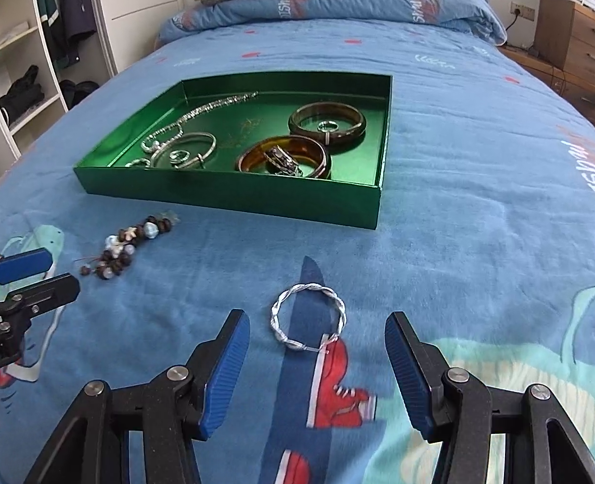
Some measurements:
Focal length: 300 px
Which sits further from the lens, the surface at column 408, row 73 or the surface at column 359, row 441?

the surface at column 408, row 73

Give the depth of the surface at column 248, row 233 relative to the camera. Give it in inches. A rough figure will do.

around 8 inches

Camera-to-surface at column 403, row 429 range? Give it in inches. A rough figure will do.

around 4 inches

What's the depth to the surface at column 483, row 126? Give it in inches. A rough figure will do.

around 11 inches

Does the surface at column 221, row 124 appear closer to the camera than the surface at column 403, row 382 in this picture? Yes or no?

no

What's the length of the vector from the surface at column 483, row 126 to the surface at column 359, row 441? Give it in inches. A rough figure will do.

around 13 inches

